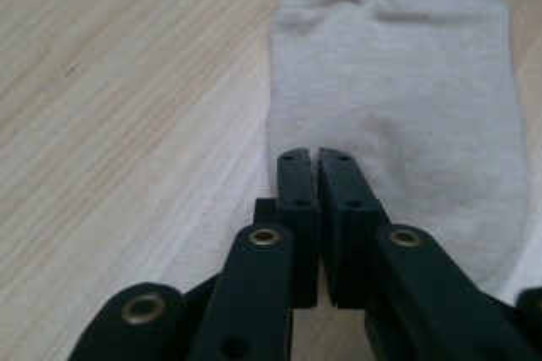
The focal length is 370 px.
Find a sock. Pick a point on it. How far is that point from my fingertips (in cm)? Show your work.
Where the fingertips would meet: pixel (308, 183), depth ≈ 11.4 cm
Sock: pixel (394, 93), depth ≈ 11.1 cm
Ahead = object depth - fingertip depth = 11.1 - 11.4 = -0.3 cm
Right of the fingertips ≈ 2.6 cm
Down from the fingertips ≈ -2.7 cm
Straight-line distance = √(ahead² + right² + down²) = √((-0.3)² + 2.6² + (-2.7)²) = 3.8 cm
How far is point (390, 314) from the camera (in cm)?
6.8
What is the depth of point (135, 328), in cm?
5.2
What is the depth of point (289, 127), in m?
0.117
